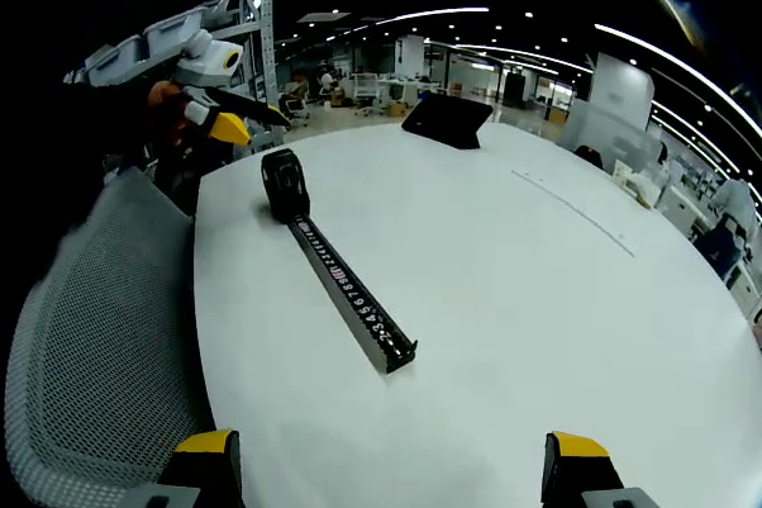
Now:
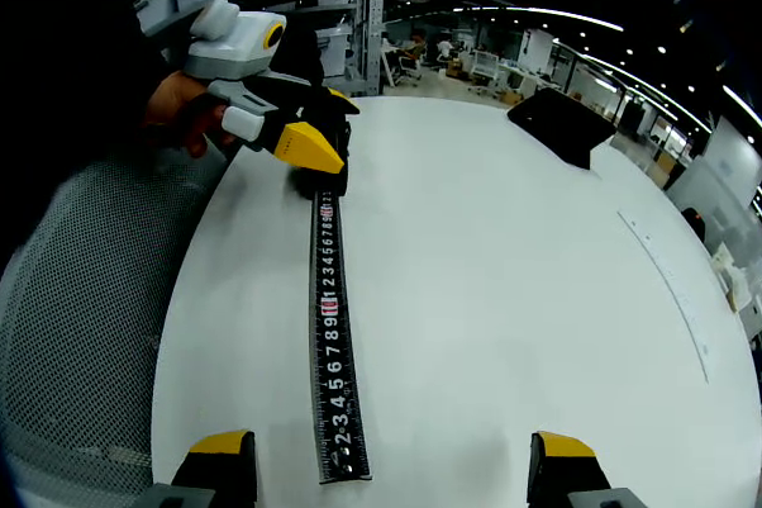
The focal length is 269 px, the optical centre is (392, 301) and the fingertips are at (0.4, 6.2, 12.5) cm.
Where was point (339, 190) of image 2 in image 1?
[305, 210]
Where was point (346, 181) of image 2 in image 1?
[308, 204]
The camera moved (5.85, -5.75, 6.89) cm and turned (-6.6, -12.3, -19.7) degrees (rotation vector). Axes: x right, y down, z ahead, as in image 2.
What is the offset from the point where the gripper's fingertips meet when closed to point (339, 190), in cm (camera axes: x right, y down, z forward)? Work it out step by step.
In image 1: (305, 210)
Lens distortion: small
With the camera's turn undone = (305, 210) rotated by (6.6, 12.3, 19.7) degrees = (403, 163)
Parallax in x = 403 − 339 = 64 px
Pixels from centre = 403 − 392 = 11 px
Depth = (focal length × move right − pixels from centre × move ahead) / parallax = (269 × 5.85 − 11 × 6.89) / 64 = (1573.65 − 75.79) / 64 = 1497.86 / 64 = 23.4 cm
Right of the camera ≈ -4.9 cm
Down from the camera ≈ -10.4 cm
Offset = (right, down, depth) − fingertips = (-4.9, -10.4, 23.4) − (0.4, 6.2, 12.5) = (-5.3, -16.6, 10.9) cm
Is that point where the fingertips would close? no
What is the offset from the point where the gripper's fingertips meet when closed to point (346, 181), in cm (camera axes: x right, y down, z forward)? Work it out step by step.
In image 1: (308, 204)
Lens distortion: small
With the camera's turn undone = (308, 204) rotated by (6.6, 12.3, 19.7) degrees = (408, 158)
Parallax in x = 408 − 346 = 62 px
Pixels from centre = 408 − 392 = 16 px
Depth = (focal length × move right − pixels from centre × move ahead) / parallax = (269 × 5.85 − 16 × 6.89) / 62 = (1573.65 − 110.24) / 62 = 1463.41 / 62 = 23.6 cm
Right of the camera ≈ -4.4 cm
Down from the camera ≈ -11.4 cm
Offset = (right, down, depth) − fingertips = (-4.4, -11.4, 23.6) − (0.4, 6.2, 12.5) = (-4.8, -17.6, 11.1) cm
Is that point where the fingertips would close? no
